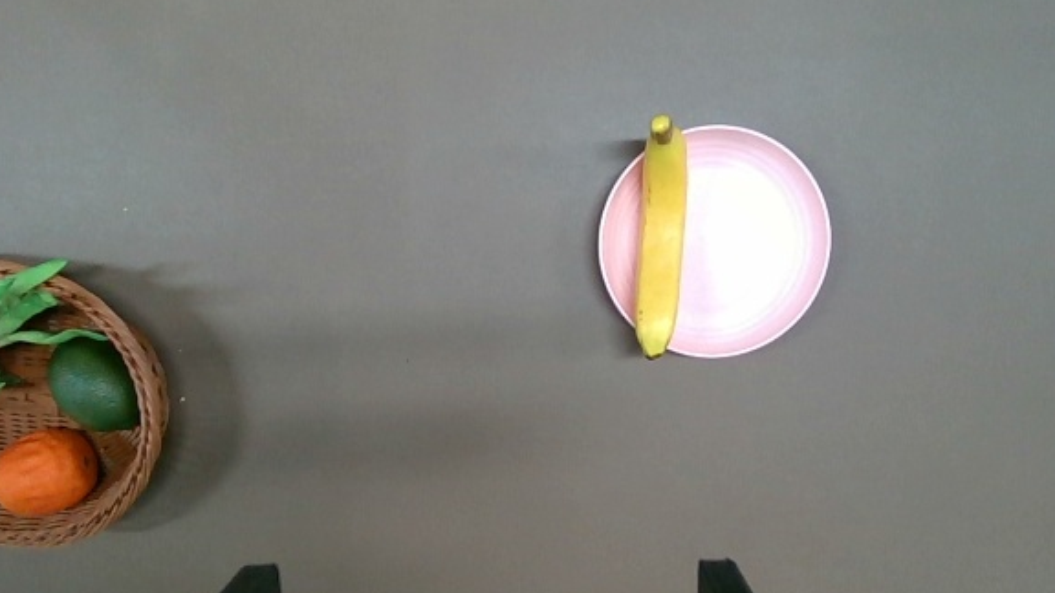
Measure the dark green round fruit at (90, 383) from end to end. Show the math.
Physical span ~ 8.0 cm
Edges: (76, 338), (106, 430)
Apparent span = sqrt((106 - 76)**2 + (430 - 338)**2) = 97 px
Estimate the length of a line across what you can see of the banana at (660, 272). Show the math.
Physical span ~ 19.0 cm
Edges: (656, 358), (668, 116)
Apparent span = sqrt((668 - 656)**2 + (358 - 116)**2) = 242 px
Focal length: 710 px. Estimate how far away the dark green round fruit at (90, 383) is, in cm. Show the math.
Depth = focal length * physical span / apparent span = 710 * 8.0 / 97 = 58.6 cm
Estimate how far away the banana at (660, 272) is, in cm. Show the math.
Depth = focal length * physical span / apparent span = 710 * 19.0 / 242 = 55.7 cm
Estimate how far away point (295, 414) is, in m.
0.655
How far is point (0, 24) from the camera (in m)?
0.616
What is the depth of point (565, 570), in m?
0.667
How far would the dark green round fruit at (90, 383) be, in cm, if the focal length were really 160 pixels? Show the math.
Depth = focal length * physical span / apparent span = 160 * 8.0 / 97 = 13.2 cm
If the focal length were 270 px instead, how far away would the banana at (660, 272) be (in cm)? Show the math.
Depth = focal length * physical span / apparent span = 270 * 19.0 / 242 = 21.2 cm
